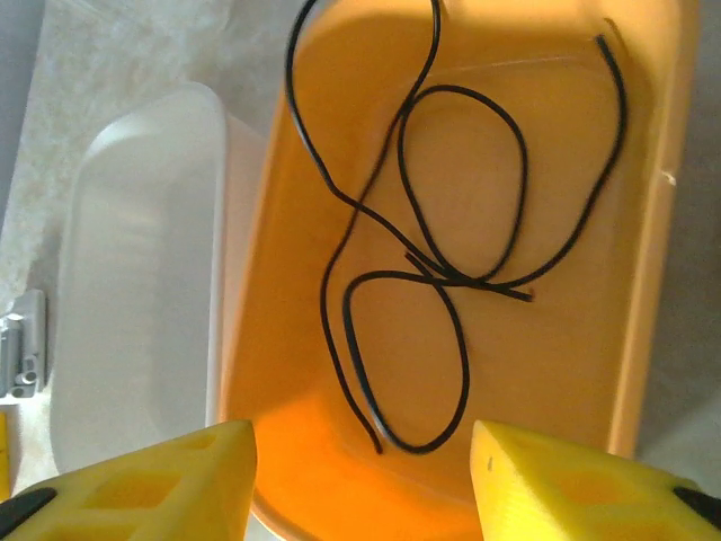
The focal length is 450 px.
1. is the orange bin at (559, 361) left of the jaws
no
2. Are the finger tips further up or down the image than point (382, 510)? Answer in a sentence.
In the image, the finger tips appear further up.
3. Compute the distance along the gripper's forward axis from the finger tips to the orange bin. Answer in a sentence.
To be level with the orange bin, the gripper must still advance 3.3 in.
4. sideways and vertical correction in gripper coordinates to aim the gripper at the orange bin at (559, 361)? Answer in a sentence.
In the end effector's frame, pointing the fingers straight at the orange bin at (559, 361) calls for a shift of 3.3 in right and 1.7 in down.
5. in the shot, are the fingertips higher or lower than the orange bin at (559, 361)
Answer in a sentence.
The fingertips are lower in the shot.
